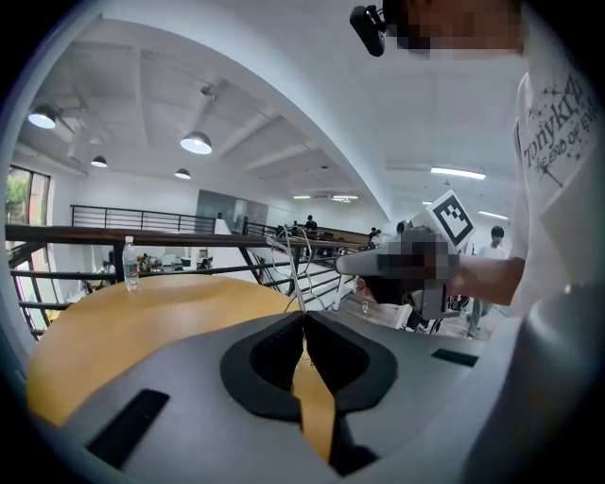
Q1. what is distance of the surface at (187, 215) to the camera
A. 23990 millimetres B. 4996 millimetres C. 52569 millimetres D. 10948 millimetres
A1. B

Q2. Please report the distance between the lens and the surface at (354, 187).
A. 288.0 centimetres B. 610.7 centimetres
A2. B

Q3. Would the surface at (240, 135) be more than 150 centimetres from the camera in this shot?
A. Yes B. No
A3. A

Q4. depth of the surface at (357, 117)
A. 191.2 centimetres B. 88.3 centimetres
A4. A

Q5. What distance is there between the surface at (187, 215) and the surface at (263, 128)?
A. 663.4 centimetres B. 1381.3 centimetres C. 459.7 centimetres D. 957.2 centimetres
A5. C

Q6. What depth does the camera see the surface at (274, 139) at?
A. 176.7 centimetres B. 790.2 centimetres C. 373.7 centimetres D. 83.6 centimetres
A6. C

